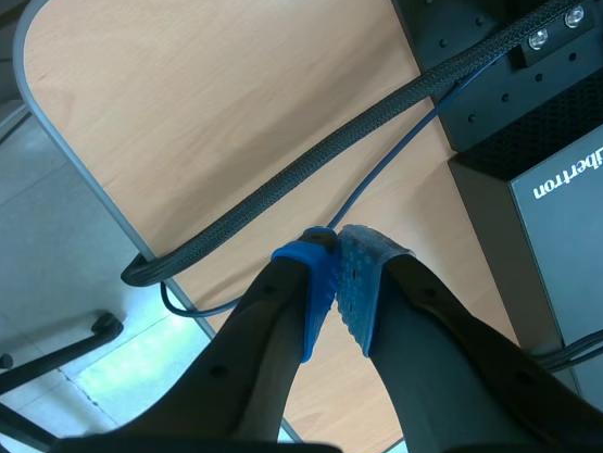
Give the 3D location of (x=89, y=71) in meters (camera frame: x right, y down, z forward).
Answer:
(-0.138, -0.102, 0.276)

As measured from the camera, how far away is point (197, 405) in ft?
0.201

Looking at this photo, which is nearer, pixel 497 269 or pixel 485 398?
pixel 485 398

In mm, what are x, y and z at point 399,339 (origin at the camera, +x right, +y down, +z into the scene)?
(22, 26, 96)

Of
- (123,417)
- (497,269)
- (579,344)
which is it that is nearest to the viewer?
(579,344)

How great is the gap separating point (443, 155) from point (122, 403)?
4.029ft

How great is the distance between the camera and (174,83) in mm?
288

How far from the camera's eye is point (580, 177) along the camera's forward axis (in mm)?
275

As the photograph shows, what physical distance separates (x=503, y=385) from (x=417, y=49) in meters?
0.287

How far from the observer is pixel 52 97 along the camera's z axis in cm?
27.8

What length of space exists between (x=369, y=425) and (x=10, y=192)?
980 mm

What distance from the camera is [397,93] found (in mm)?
282

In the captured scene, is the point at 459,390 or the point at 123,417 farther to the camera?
the point at 123,417

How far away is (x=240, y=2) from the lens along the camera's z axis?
279 millimetres

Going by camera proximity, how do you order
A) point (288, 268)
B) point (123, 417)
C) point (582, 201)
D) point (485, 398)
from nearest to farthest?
point (485, 398) → point (288, 268) → point (582, 201) → point (123, 417)

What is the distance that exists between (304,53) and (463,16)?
11.5 cm

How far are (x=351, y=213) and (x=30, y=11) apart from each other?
254mm

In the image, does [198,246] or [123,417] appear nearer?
[198,246]

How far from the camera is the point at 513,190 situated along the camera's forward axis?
270mm

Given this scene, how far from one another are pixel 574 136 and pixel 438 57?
10.5cm

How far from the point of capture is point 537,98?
32.7 centimetres

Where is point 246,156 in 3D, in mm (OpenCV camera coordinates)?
(-40, -51, 312)

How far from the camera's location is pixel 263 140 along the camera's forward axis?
311 millimetres
